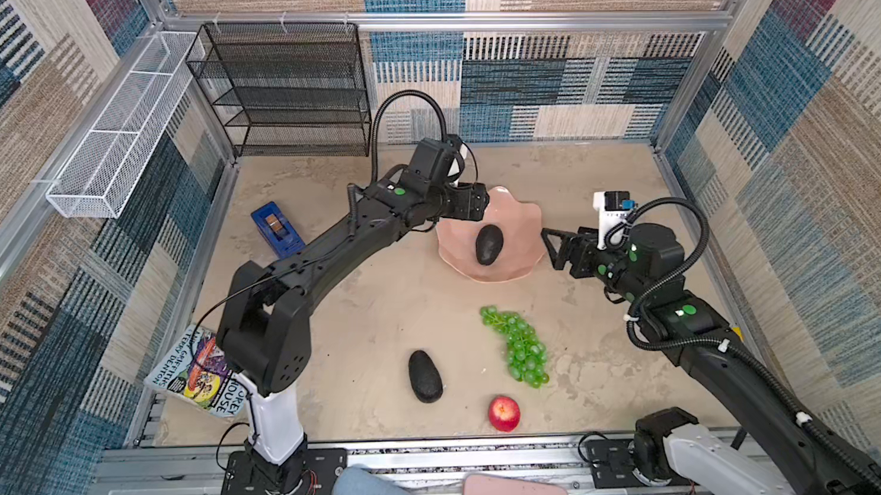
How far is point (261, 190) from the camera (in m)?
1.145
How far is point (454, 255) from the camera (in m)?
0.989
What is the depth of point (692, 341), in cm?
54.6
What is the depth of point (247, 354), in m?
0.485
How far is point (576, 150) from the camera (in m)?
1.230
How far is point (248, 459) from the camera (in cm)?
69.7
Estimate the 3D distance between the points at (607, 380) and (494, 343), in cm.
21.6
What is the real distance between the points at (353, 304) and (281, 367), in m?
0.468
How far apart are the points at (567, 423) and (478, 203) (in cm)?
42.1
